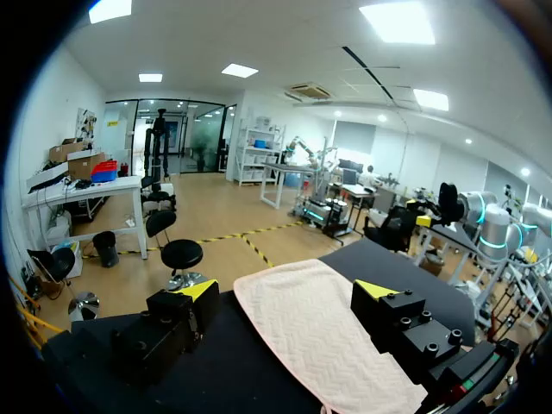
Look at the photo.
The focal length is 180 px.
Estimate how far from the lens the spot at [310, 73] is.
205.8 cm.
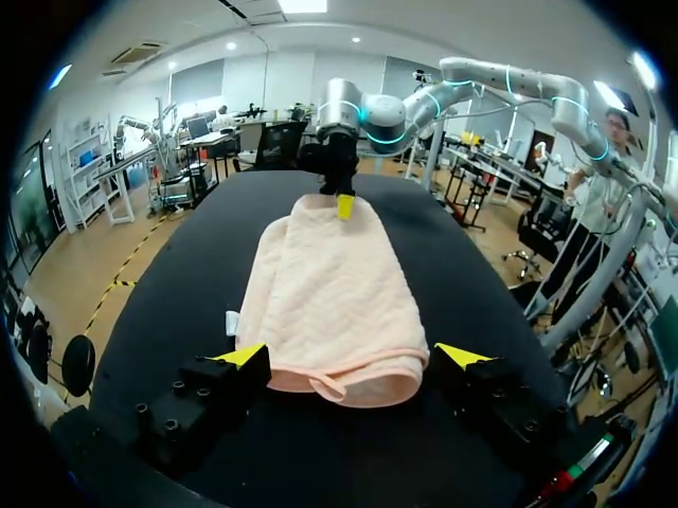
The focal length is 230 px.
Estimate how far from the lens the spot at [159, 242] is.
135.5 cm.
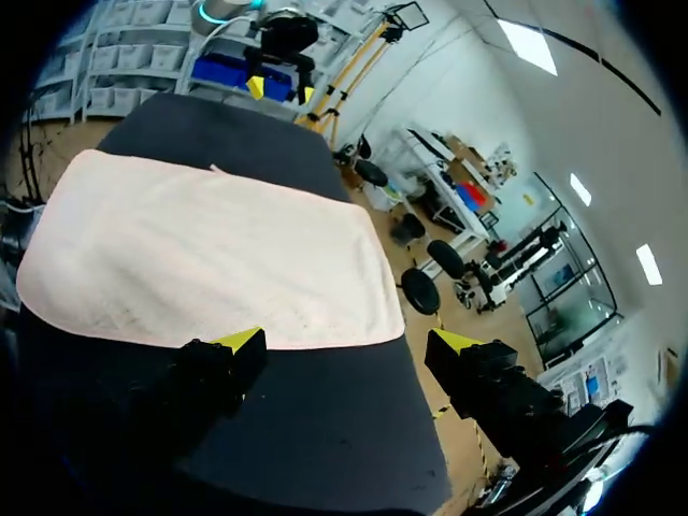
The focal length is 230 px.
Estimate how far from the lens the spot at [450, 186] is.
159.1 cm.
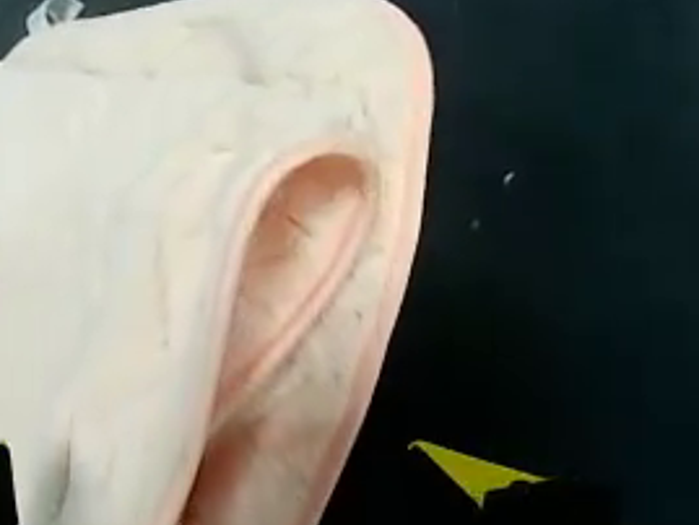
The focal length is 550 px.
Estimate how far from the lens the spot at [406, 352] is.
13.9 cm.
